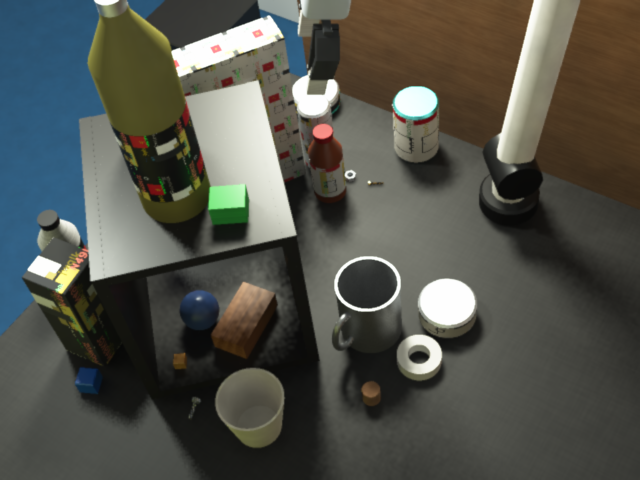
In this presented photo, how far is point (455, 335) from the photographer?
1.347 metres

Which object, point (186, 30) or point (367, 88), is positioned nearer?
point (367, 88)

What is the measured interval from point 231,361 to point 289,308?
0.119m

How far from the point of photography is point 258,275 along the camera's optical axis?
1.433 metres

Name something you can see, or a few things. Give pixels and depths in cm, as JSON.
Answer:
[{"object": "block", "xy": [229, 204], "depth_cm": 111.0}]

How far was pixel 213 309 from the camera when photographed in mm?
1352

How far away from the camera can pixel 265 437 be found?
124.9cm

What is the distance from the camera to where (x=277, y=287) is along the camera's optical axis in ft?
4.648

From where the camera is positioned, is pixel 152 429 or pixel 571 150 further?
pixel 571 150

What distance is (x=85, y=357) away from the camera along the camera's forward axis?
138.8 cm

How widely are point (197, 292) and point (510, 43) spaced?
0.678 m

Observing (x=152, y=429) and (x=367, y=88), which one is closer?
(x=152, y=429)

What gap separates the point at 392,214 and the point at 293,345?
0.946ft

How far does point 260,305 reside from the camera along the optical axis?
1.360m

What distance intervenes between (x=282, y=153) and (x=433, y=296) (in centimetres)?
34.9

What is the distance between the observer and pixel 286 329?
53.97 inches

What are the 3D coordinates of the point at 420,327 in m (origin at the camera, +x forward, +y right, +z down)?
(1.371, 0.147, 0.128)

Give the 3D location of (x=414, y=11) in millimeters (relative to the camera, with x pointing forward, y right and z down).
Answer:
(1645, 166, -402)
